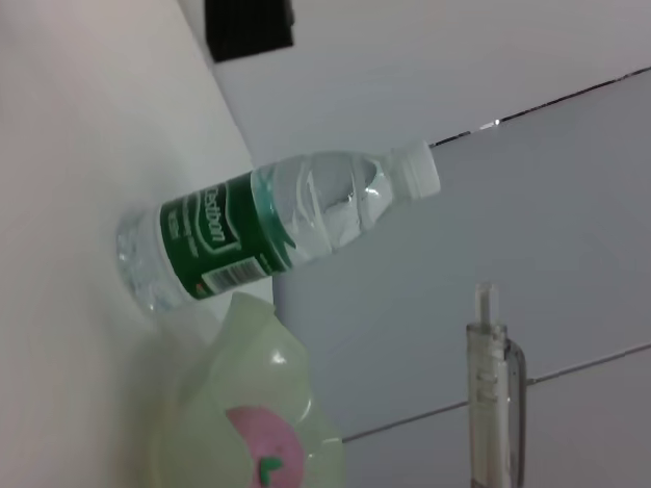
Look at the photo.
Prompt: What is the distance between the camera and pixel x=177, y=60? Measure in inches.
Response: I'd estimate 23.8 in.

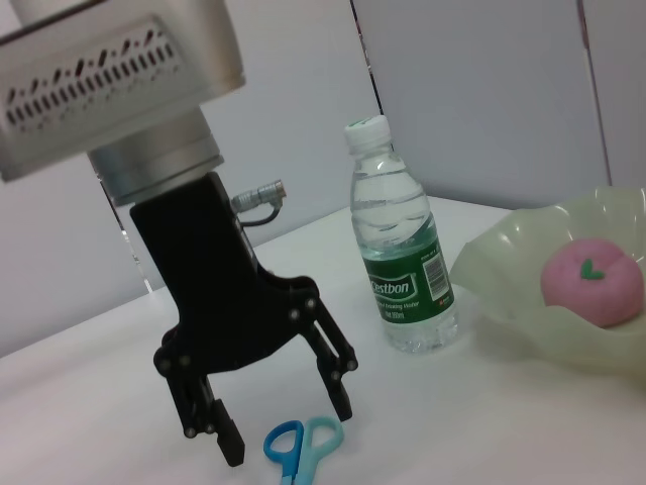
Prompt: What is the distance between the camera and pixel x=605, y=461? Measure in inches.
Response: I'd estimate 12.5 in.

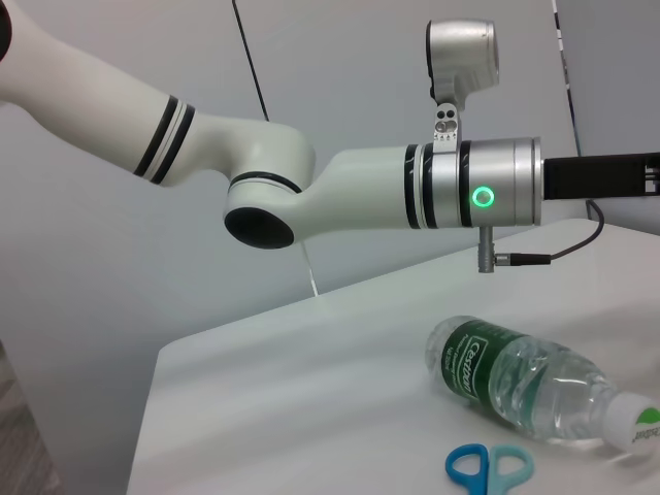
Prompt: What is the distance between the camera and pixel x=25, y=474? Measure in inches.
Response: I'd estimate 79.8 in.

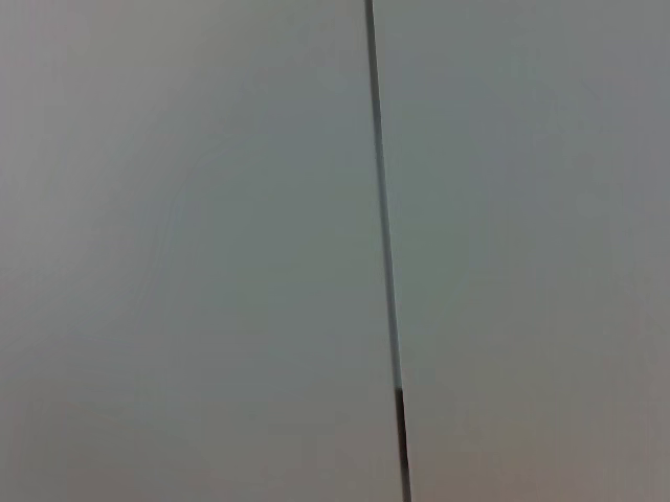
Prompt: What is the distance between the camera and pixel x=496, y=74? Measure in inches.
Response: I'd estimate 14.2 in.

